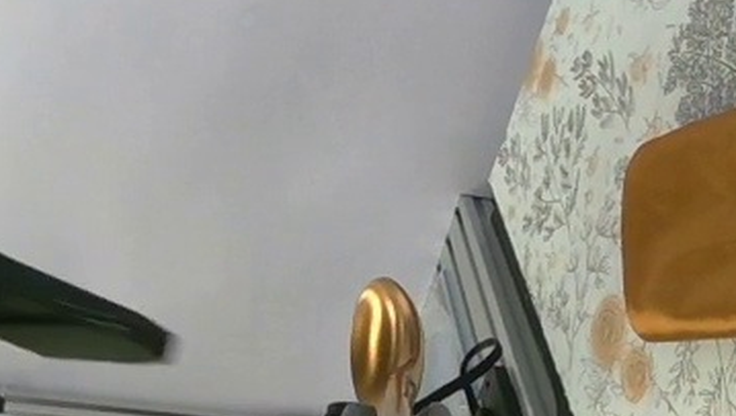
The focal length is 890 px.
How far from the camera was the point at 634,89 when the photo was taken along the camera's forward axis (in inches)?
18.93

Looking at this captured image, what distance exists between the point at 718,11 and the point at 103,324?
324mm

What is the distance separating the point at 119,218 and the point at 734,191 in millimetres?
549

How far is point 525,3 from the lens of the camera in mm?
684

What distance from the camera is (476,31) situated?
27.34 inches

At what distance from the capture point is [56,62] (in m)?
0.688

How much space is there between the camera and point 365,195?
76.7 centimetres

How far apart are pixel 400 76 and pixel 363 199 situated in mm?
115

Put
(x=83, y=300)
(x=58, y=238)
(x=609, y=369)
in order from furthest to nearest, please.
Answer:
(x=58, y=238) → (x=609, y=369) → (x=83, y=300)

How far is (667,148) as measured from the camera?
382 mm

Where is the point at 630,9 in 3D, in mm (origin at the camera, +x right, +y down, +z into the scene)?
(147, -110, 504)

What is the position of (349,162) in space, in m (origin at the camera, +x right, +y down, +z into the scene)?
(-0.014, -0.036, 0.748)

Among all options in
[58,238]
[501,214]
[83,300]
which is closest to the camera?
[83,300]

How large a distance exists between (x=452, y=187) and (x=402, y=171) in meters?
0.046

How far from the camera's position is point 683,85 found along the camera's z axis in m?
0.432

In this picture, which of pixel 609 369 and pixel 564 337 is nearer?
pixel 609 369

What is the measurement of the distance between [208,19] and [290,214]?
177 millimetres

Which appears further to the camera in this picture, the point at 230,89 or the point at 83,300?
the point at 230,89

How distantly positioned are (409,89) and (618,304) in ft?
1.029

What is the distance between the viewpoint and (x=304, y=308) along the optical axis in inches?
32.41

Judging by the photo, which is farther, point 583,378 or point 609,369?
point 583,378

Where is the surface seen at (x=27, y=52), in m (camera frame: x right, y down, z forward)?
(-0.251, -0.114, 0.683)

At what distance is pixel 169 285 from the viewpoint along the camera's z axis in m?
0.798
